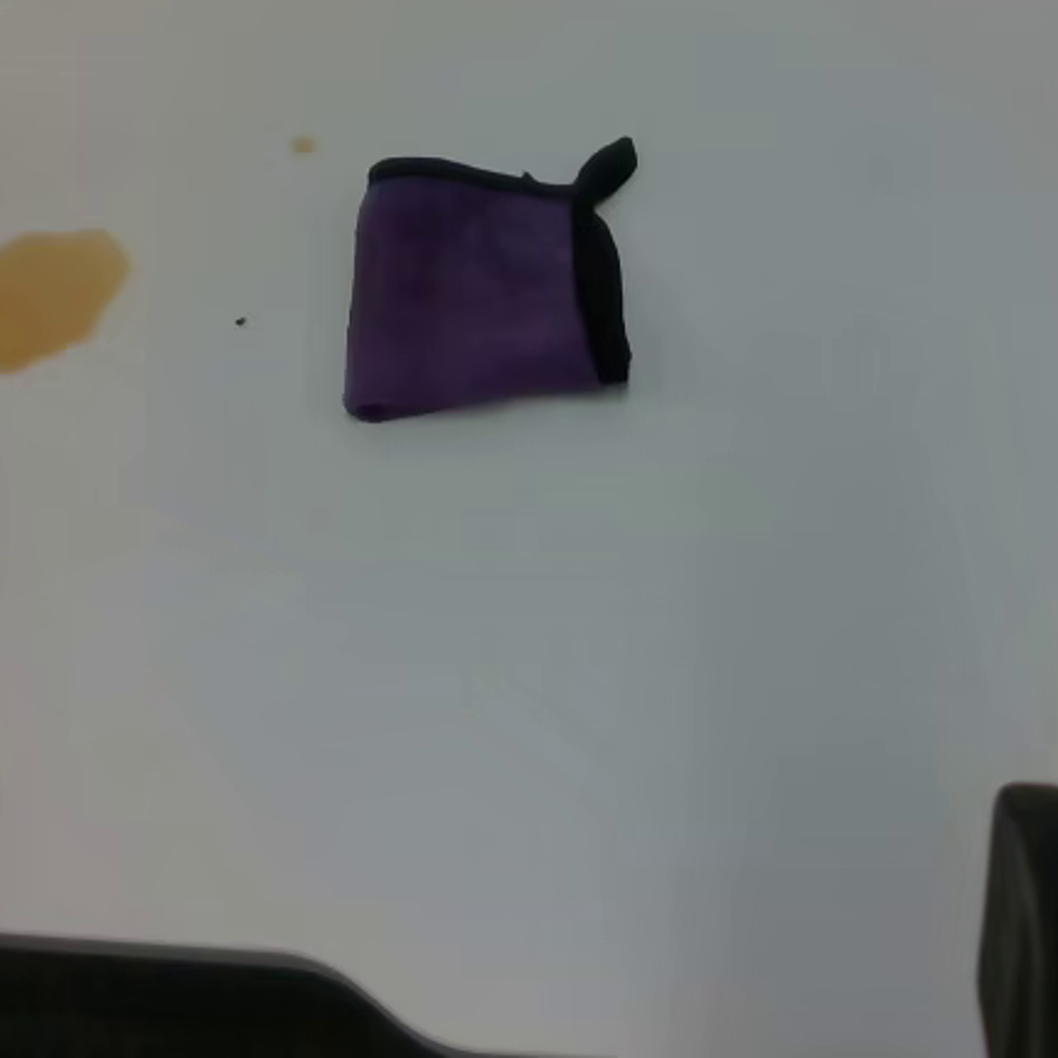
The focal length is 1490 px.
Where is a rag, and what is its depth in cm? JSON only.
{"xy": [478, 298], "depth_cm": 57.1}
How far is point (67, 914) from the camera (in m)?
0.469
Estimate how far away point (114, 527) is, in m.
0.537
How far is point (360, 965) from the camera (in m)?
0.460
